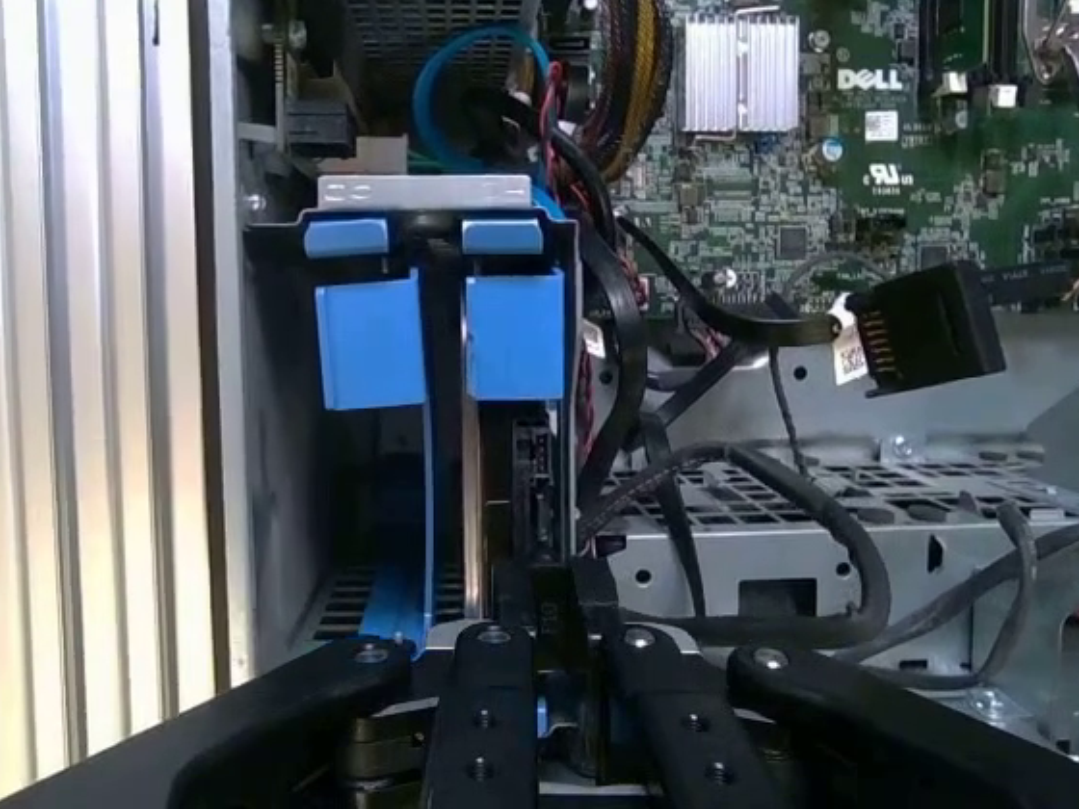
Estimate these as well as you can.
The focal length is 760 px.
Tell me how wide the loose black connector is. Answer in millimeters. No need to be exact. 15mm
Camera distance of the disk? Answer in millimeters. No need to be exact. 161mm
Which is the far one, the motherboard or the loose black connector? the motherboard
